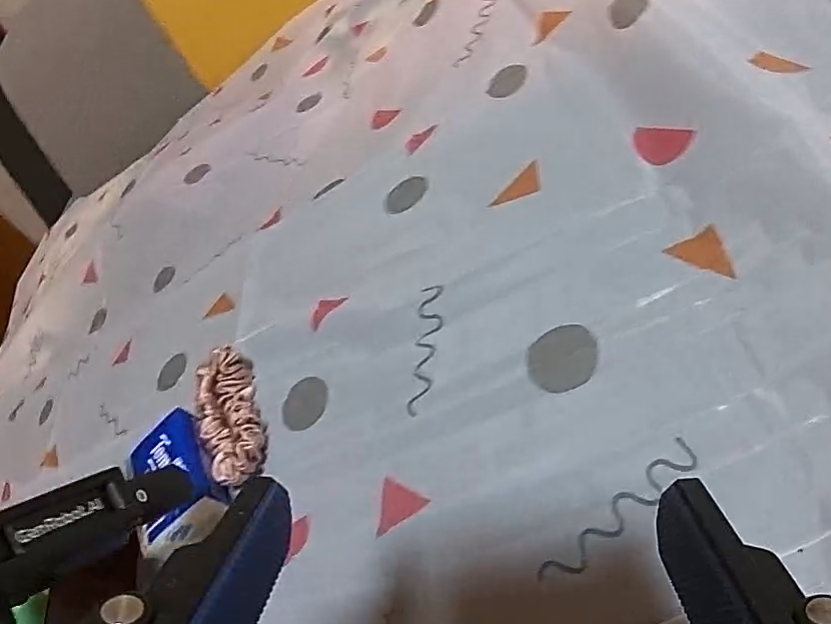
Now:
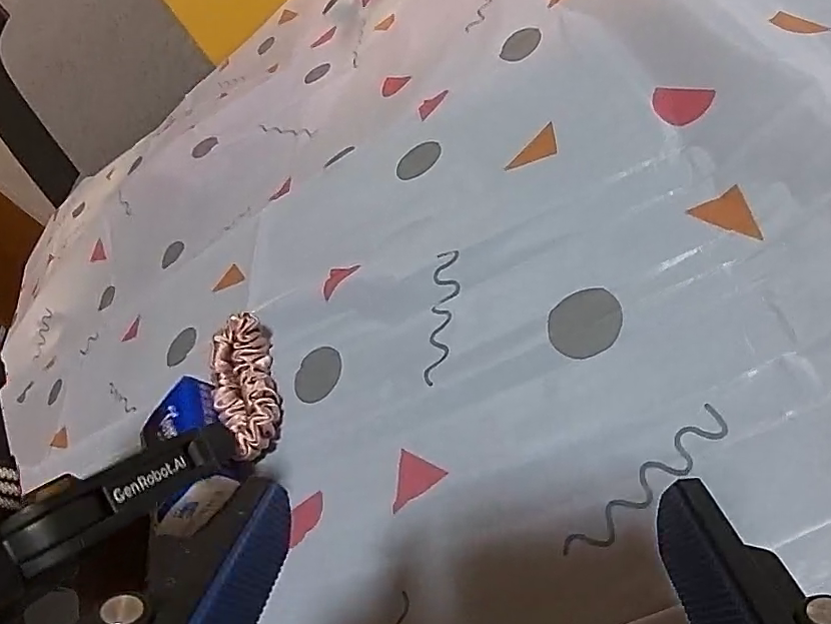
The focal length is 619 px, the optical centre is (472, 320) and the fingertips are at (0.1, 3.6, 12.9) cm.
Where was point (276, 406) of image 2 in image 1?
[261, 432]
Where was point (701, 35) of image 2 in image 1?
[682, 74]
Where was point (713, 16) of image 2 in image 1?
[695, 55]
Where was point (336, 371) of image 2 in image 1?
[323, 400]
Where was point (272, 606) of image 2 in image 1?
[268, 615]
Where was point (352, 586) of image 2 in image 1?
[337, 605]
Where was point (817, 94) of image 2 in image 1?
[794, 133]
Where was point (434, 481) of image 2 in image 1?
[416, 508]
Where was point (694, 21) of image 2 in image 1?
[676, 60]
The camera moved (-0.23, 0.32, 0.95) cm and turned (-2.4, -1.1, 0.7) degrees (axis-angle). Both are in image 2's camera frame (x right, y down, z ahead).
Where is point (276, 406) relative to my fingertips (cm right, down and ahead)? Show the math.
Match in image 1: (261, 432)
Lens distortion: small
Without the rotation = (261, 432) rotated by (2.4, 1.1, -0.7) degrees = (277, 407)
Parallax in x = 277 - 276 = 1 px, too small to triangulate
Depth: about 29.8 cm
Right of the camera: about -9.9 cm
Down from the camera: about 4.3 cm
Offset = (right, down, depth) - fingertips = (-9.9, 4.3, 29.8) - (0.1, 3.6, 12.9) = (-10.0, 0.7, 16.9) cm
Would the fingertips close on that exact spot? no
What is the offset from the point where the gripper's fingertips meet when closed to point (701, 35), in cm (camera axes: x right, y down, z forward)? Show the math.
Match in image 1: (682, 74)
Lens distortion: too large to triangulate
Depth: about 26.5 cm
Right of the camera: about 11.2 cm
Down from the camera: about -14.0 cm
Offset = (right, down, depth) - fingertips = (11.2, -14.0, 26.5) - (0.1, 3.6, 12.9) = (11.1, -17.6, 13.6) cm
Would the fingertips close on that exact spot? no
